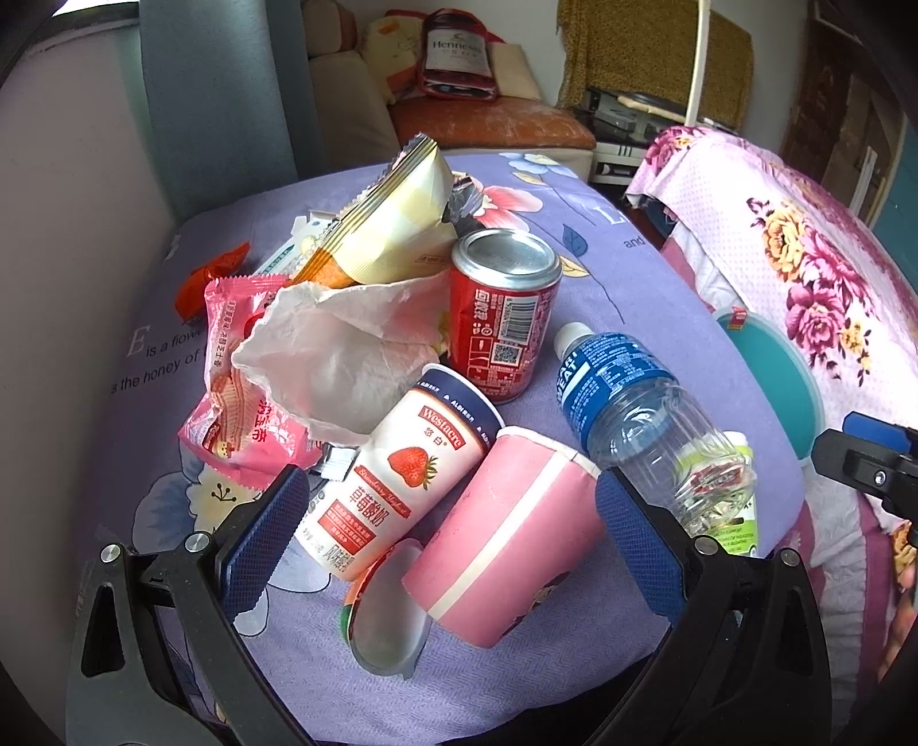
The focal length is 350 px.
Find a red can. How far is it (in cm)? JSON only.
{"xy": [500, 310], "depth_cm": 16.6}
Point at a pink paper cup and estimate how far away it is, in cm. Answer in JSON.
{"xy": [505, 546], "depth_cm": 12.3}
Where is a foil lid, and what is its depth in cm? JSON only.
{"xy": [385, 620], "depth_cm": 13.2}
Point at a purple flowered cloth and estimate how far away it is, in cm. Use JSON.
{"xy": [603, 270], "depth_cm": 30.8}
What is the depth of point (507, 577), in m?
0.118
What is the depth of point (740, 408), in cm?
21.7
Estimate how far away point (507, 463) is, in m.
0.144
